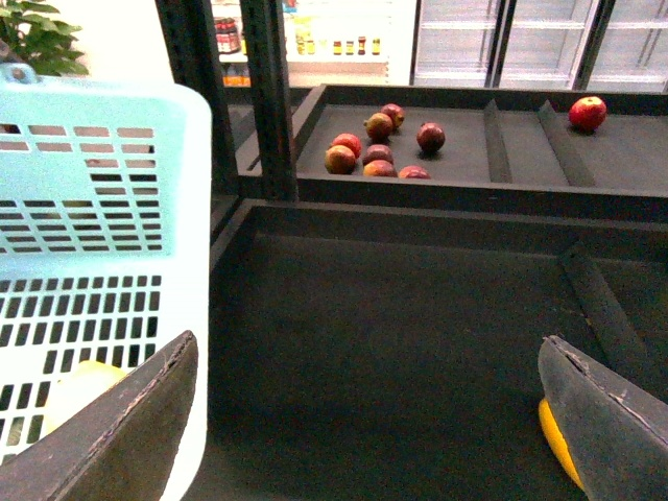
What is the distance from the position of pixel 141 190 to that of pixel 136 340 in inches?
5.29

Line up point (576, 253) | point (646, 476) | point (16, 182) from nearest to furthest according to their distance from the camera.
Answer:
1. point (646, 476)
2. point (16, 182)
3. point (576, 253)

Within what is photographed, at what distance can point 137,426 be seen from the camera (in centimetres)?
7.4

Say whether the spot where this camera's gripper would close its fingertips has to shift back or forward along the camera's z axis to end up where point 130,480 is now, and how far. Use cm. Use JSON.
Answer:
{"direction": "back", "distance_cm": 2.7}

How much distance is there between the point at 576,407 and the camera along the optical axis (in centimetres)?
8.6

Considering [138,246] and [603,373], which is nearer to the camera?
[603,373]

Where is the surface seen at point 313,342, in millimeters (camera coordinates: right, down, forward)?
(-31, 130, 618)

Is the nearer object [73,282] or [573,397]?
[573,397]

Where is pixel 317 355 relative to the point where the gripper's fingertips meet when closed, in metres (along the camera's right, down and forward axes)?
(-0.032, 0.122, 0.502)

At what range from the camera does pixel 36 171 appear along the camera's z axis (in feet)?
1.08

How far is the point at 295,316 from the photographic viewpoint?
656 millimetres

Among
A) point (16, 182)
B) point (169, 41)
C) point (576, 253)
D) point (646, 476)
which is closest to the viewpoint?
point (646, 476)

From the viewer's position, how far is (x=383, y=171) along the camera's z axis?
93.3 cm

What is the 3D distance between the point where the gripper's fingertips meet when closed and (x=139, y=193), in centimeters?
32.7

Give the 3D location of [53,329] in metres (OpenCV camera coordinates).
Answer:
(-0.256, 0.067, 0.376)

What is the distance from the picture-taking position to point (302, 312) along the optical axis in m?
0.67

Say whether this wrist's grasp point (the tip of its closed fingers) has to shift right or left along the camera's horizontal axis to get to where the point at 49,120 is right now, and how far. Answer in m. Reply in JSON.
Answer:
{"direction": "left", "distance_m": 0.214}

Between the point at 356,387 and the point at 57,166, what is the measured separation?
428 mm

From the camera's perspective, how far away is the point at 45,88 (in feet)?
0.94

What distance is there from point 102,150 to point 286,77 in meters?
0.46

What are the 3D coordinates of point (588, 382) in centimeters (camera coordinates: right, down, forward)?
(5.1, 2.5, 8.3)

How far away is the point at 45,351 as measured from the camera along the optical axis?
14.25 inches

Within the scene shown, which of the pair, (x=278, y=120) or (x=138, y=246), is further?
(x=278, y=120)

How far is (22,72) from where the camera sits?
278mm

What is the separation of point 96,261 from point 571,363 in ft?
1.43

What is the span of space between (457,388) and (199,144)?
1.517 feet

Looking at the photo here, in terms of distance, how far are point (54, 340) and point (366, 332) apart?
415mm
